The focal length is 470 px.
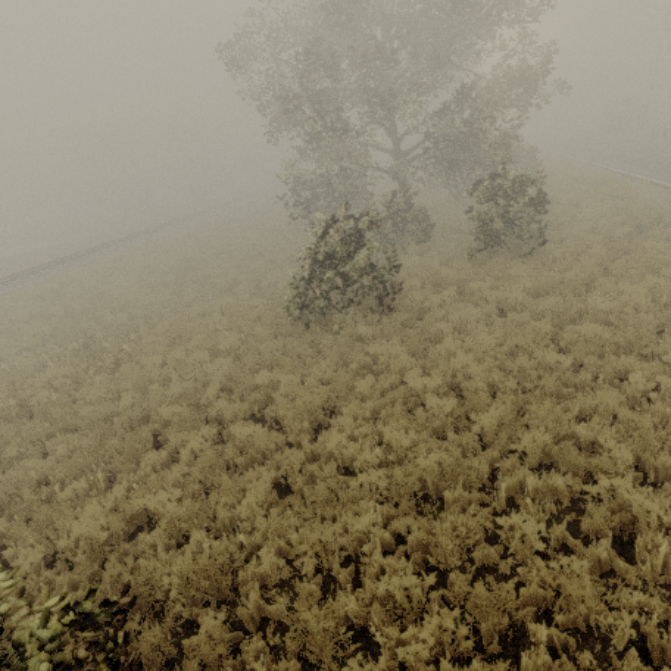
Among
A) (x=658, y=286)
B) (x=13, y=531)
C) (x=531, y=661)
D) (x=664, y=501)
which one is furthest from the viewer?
(x=658, y=286)

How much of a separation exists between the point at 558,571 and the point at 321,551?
2.80 meters

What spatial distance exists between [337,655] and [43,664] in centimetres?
270

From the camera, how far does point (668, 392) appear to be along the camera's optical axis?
7377mm

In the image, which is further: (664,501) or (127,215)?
(127,215)

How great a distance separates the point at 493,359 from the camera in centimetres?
933

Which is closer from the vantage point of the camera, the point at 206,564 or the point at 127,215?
the point at 206,564

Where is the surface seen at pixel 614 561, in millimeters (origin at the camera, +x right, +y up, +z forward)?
(3122, -2500, 5248)

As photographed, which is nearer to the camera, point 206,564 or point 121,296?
point 206,564

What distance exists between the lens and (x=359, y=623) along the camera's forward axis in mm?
5232

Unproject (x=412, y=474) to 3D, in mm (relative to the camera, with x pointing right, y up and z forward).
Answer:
(1169, -2032, 7093)

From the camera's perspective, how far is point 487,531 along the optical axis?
6191 millimetres

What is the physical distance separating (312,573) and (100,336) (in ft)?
42.7

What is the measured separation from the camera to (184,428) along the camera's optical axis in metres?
9.82

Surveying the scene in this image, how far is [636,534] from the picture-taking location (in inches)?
218

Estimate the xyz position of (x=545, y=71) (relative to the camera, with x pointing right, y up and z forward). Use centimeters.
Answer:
(927, 1168, 1929)

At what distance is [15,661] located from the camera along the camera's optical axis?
12.6 ft

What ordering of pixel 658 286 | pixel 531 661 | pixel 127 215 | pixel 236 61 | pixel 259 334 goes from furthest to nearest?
pixel 127 215 > pixel 236 61 > pixel 259 334 > pixel 658 286 > pixel 531 661

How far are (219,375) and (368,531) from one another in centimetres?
582

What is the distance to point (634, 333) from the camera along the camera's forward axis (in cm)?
876
